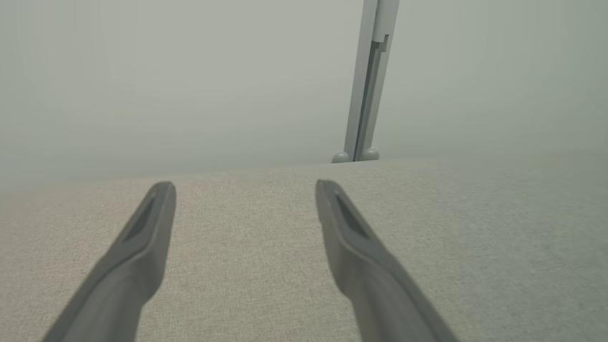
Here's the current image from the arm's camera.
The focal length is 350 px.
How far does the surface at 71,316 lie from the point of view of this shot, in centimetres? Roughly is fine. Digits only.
6
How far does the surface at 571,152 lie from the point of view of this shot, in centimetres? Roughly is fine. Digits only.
64
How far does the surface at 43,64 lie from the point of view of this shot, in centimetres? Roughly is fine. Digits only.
58
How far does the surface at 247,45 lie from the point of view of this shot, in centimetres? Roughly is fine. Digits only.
68
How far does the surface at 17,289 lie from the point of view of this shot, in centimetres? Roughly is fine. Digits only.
28
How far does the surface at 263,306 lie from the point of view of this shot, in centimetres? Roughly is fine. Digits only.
29
